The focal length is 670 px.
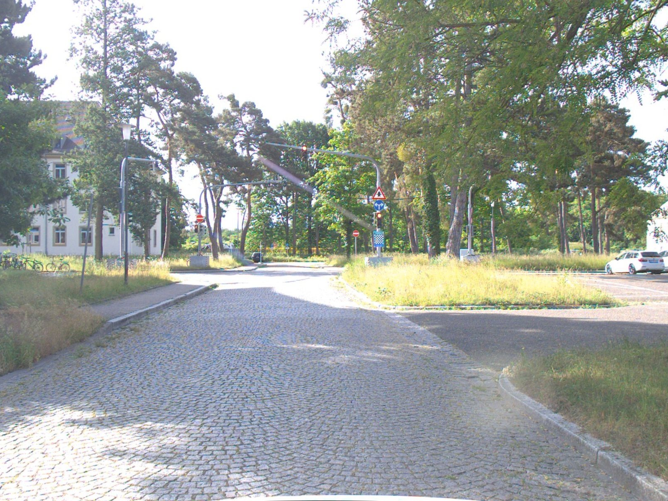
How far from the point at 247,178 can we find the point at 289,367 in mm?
54524

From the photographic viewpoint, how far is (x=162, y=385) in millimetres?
7680

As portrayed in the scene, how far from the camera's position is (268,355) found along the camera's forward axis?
31.8 ft

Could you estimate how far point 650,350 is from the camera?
328 inches

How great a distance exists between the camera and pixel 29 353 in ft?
31.1

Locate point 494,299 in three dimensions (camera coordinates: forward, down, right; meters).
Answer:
(18.93, 1.31, 4.48)

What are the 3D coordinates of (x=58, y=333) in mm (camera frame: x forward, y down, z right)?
(11406, 1346, -4709)

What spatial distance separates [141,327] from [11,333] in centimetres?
420

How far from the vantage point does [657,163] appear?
9298 mm

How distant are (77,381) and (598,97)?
7.33 metres

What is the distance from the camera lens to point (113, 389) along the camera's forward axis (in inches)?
301

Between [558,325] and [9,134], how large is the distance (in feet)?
36.1

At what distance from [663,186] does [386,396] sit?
4.99 meters

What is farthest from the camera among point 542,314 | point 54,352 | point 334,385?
point 542,314

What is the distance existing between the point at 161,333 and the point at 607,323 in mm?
8912

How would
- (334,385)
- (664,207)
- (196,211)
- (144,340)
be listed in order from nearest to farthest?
(334,385) < (664,207) < (144,340) < (196,211)

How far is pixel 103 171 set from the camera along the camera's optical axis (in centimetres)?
4972

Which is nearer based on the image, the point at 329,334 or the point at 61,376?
the point at 61,376

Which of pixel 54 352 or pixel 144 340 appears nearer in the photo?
pixel 54 352

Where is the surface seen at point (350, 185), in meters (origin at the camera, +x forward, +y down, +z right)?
(68.93, -6.31, 1.63)

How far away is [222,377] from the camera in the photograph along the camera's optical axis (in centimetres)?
808

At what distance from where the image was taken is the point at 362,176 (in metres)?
68.1

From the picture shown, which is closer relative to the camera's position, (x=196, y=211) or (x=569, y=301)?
(x=569, y=301)
